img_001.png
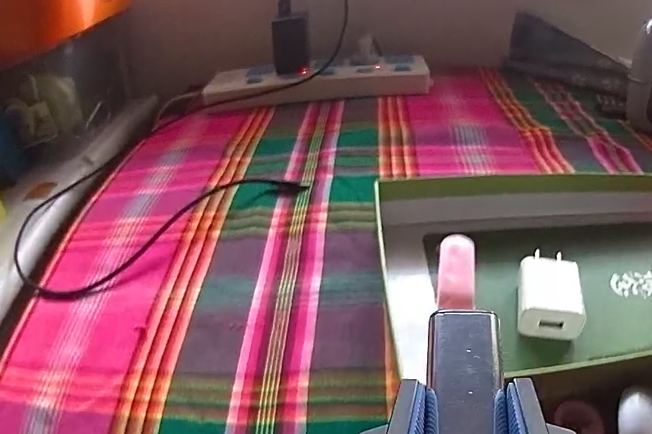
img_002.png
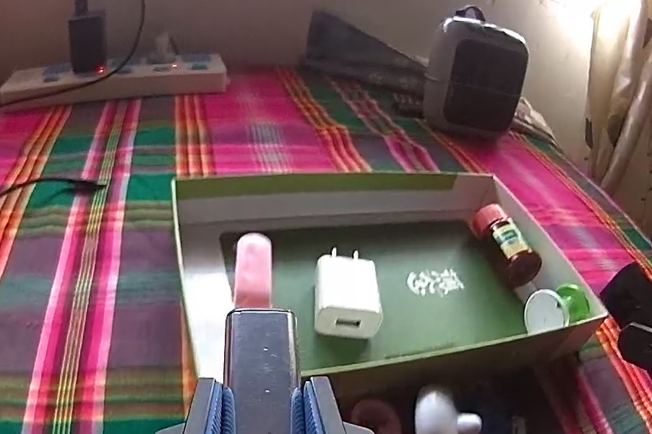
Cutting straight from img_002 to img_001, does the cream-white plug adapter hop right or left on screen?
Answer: Right
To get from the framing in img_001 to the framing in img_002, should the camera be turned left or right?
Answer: Right
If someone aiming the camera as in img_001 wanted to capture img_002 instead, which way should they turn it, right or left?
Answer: Right
